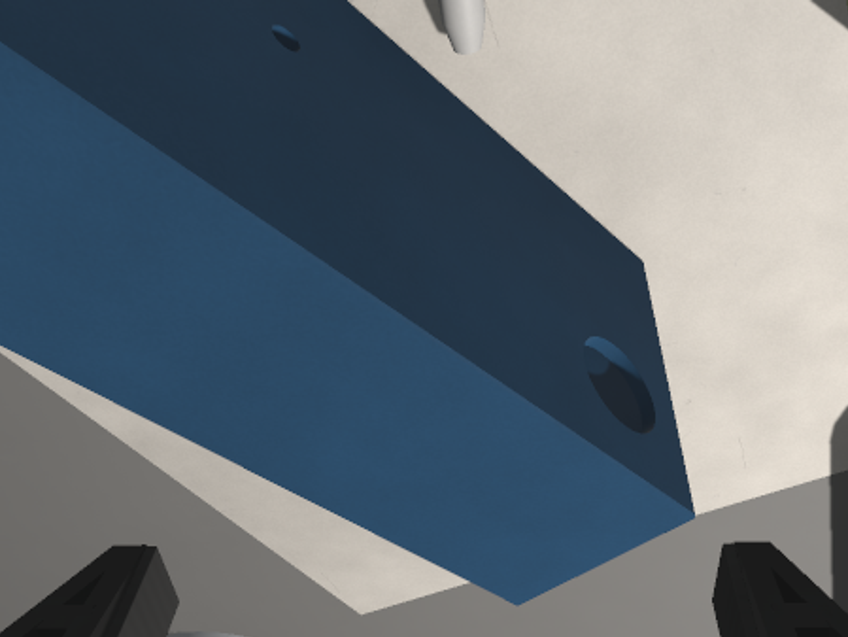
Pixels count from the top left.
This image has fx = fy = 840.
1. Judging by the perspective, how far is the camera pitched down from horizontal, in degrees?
Around 47 degrees
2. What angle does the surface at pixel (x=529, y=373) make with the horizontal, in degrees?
Around 90 degrees
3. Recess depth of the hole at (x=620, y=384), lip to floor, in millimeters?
Around 4 millimetres
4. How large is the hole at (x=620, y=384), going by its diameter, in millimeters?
Around 25 millimetres
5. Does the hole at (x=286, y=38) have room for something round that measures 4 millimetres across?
Yes
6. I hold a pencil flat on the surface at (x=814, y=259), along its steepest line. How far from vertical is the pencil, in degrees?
Around 90 degrees
